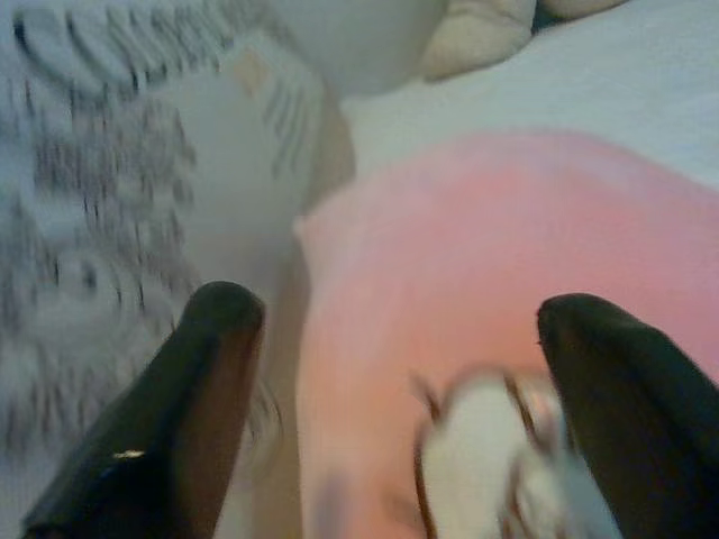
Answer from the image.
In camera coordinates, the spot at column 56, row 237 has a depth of 8.6in.
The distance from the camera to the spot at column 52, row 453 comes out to 6.7in.
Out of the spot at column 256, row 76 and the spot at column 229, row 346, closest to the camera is the spot at column 229, row 346.
